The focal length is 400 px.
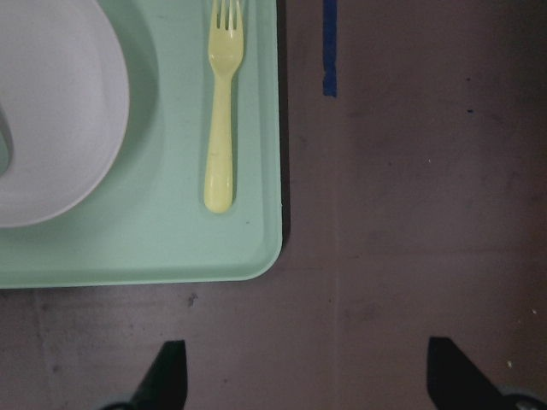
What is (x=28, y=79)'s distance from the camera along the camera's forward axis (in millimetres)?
292

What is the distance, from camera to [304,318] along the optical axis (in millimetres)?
337

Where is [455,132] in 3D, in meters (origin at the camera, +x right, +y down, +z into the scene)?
(0.140, -0.057, 0.306)

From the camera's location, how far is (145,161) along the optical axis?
307 mm

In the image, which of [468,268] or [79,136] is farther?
[468,268]

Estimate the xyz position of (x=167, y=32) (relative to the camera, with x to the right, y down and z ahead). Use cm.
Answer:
(-7.9, -12.7, 29.0)

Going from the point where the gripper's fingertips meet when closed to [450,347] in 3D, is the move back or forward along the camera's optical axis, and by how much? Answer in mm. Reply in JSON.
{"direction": "back", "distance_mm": 26}

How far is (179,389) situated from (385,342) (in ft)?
0.82

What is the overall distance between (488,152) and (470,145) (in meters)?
0.02

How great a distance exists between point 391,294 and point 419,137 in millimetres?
131

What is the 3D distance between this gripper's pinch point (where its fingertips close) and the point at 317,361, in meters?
0.20

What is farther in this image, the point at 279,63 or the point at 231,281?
the point at 231,281

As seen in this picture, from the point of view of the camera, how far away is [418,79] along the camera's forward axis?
0.978 ft

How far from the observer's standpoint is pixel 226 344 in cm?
34.2

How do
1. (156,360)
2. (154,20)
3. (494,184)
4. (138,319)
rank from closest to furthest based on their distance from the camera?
(156,360)
(154,20)
(494,184)
(138,319)

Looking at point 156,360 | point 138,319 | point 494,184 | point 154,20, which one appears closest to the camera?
point 156,360

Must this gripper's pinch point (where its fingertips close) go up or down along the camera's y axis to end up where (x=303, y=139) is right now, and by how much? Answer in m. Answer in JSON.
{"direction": "up", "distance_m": 0.109}

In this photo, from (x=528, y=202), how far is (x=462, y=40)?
0.455ft

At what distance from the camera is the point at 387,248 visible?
1.067 ft

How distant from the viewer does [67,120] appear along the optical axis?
299mm

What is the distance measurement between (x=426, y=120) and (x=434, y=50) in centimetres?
5.0

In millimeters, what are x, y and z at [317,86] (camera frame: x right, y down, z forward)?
(32, -90, 299)

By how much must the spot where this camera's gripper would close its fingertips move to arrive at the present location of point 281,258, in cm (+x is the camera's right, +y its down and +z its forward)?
(-0.6, -1.5, 16.6)

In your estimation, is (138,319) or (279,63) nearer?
(279,63)

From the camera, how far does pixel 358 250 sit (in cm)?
32.5

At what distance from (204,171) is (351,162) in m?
0.12

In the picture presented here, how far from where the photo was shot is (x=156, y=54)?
0.960ft
